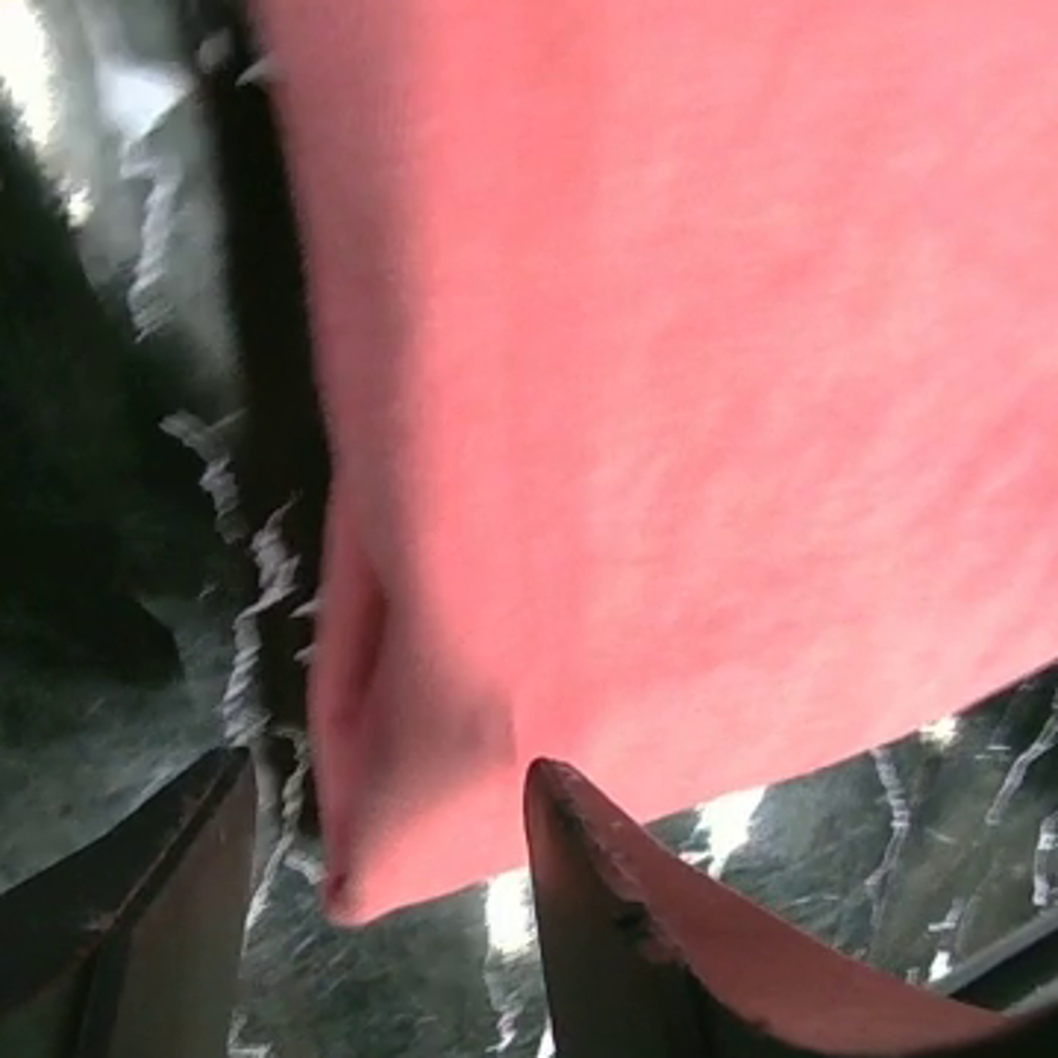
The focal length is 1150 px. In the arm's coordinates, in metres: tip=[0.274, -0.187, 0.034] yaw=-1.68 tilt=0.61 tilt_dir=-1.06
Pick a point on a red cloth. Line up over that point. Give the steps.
Red cloth: at (827, 310)
Spot straight below the gripper: (367, 760)
Offset right in the picture ≈ 0.070 m
Offset up in the picture ≈ 0.053 m
Picture right, in the arm's axes = (cos(yaw), sin(yaw)) = (cos(-1.68), sin(-1.68)) = (-0.109, -0.994)
Picture up, in the arm's axes = (-sin(yaw), cos(yaw)) = (0.994, -0.109)
Move = offset right × picture right + offset up × picture up = 0.070 × (-0.109, -0.994) + 0.053 × (0.994, -0.109) = (0.045, -0.075) m
Goal = tip + move = (0.274, -0.187) + (0.045, -0.075) = (0.319, -0.262) m
Distance to move = √(0.045² + (-0.075)²) = 0.087 m
Already lined up (within 0.02 m)? 0.087 ≥ 0.02, so no
